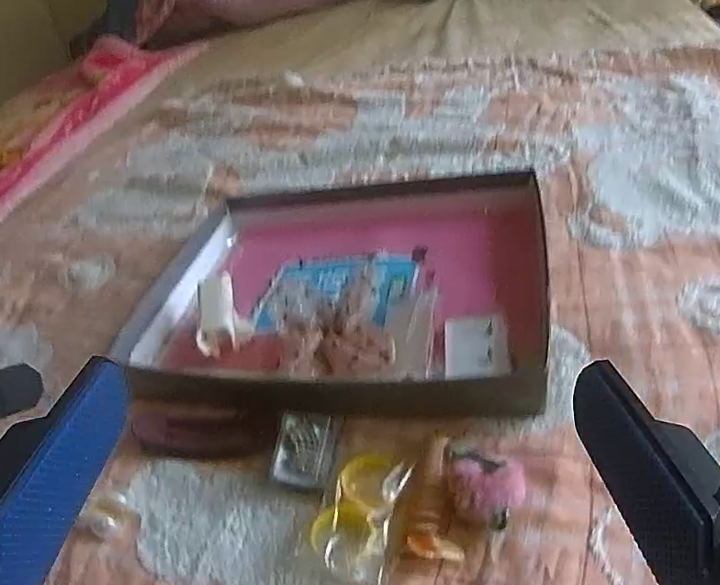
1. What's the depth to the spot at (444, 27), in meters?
That's 0.963 meters.
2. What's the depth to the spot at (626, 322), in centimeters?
The depth is 35.0 centimeters.
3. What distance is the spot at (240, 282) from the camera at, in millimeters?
Depth: 490 millimeters.
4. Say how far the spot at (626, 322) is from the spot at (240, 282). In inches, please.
I get 12.5 inches.
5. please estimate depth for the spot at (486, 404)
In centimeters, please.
The depth is 31.7 centimeters.
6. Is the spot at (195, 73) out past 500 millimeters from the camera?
Yes.
